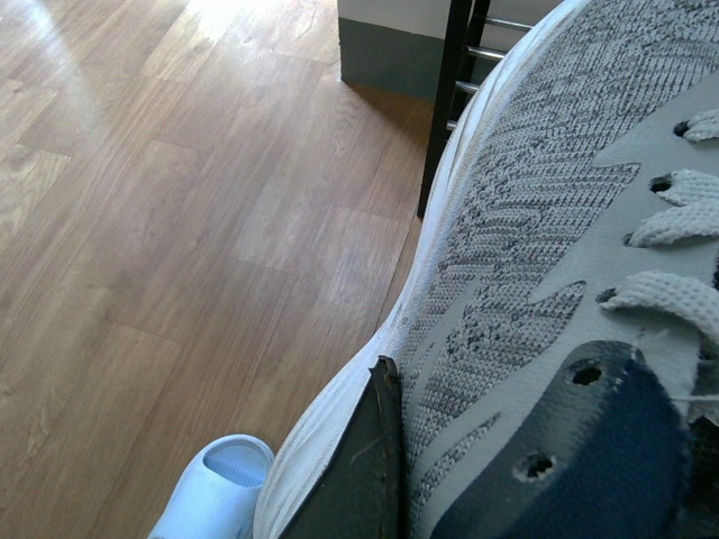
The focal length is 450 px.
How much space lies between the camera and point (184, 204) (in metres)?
0.67

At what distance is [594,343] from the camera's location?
6.6 cm

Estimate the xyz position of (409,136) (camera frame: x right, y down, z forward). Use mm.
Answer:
(81, -220, 715)

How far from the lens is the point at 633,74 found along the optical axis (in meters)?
0.10

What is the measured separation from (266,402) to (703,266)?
1.727 ft

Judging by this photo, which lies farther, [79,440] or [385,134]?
[385,134]

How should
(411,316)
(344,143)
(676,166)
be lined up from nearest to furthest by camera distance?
(676,166), (411,316), (344,143)

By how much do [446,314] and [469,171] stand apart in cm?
4.6

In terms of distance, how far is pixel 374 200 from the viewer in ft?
2.17

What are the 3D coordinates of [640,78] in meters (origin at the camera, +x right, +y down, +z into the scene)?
(0.062, -0.043, 0.097)

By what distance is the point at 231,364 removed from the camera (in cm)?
56.4

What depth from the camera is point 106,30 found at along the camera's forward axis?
86.4cm

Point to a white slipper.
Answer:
[215, 489]

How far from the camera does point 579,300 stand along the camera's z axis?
0.236 ft

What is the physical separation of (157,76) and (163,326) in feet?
1.58

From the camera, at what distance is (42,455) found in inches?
20.80

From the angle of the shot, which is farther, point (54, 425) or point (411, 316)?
point (54, 425)

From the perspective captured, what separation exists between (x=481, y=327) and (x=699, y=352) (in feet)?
0.10
